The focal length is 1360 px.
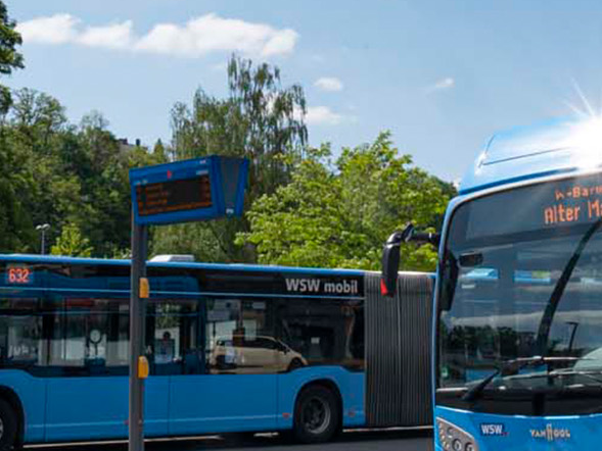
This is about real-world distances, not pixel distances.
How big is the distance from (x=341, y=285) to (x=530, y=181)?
40.3 ft

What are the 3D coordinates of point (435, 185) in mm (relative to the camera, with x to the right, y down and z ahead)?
(5018, -1499, 50255)

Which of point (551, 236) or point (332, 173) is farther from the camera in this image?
point (332, 173)

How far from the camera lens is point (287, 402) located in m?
21.3

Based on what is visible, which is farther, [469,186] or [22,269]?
[22,269]

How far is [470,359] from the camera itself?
9.92 meters

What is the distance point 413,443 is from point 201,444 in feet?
11.2

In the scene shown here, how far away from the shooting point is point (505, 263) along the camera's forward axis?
32.3 ft

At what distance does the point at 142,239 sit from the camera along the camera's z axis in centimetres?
1228

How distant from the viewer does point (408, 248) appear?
45.6 metres

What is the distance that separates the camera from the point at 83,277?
758 inches

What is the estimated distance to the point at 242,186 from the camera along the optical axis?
445 inches

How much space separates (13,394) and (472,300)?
10.2 metres

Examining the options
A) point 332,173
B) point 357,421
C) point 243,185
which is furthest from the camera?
point 332,173

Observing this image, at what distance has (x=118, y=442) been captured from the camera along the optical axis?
71.9 ft

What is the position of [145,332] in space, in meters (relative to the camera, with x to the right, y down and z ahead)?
(-2.23, 1.54, 19.69)

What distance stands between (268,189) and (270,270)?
37559mm

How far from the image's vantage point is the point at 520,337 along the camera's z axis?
9.53m

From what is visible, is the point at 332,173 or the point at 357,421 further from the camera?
the point at 332,173

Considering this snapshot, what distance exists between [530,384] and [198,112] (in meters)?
52.1

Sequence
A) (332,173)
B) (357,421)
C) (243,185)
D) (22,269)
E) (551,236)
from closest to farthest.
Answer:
(551,236) → (243,185) → (22,269) → (357,421) → (332,173)

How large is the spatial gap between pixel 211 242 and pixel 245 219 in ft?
12.0

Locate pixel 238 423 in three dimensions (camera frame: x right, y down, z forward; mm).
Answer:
(-937, 3010, 20666)
